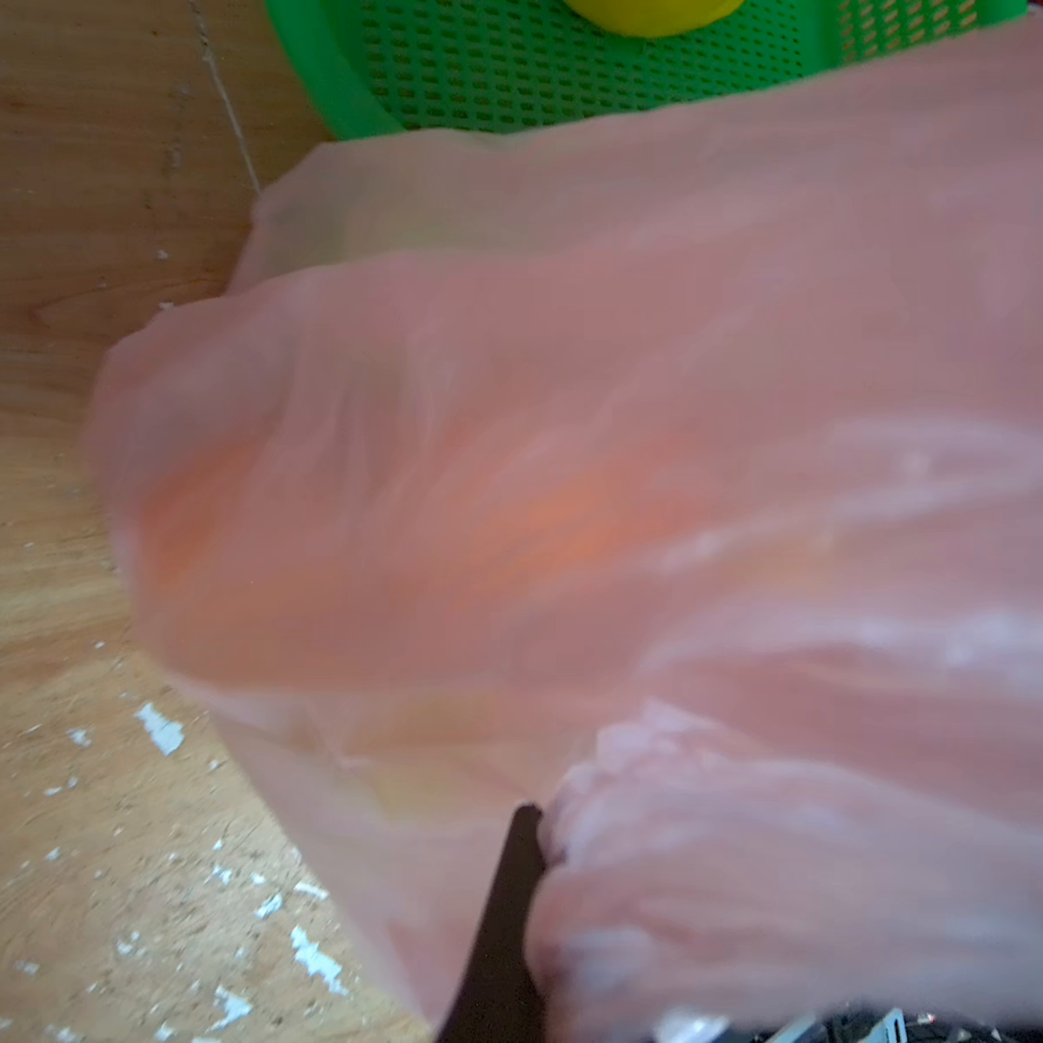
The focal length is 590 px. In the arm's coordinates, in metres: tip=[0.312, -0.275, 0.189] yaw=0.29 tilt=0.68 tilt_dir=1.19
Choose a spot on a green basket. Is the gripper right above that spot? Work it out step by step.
Green basket: at (398, 63)
Spot straight below the gripper: (355, 650)
Gap right in the picture ~ 0.014 m
Gap up in the picture ~ 0.240 m
Picture right, in the arm's axes = (cos(yaw), sin(yaw)) = (cos(0.29), sin(0.29)) = (0.958, 0.286)
Picture up, in the arm's axes = (-sin(yaw), cos(yaw)) = (-0.286, 0.958)
Move = gap right * picture right + gap up * picture up = 0.014 * (0.958, 0.286) + 0.240 * (-0.286, 0.958) = (-0.055, 0.234) m
New position = tip + move = (0.312, -0.275) + (-0.055, 0.234) = (0.257, -0.041) m
Distance to move = sqrt((-0.055)**2 + 0.234**2) = 0.240 m
Lined up (within 0.02 m)? 0.240 >= 0.02, so no
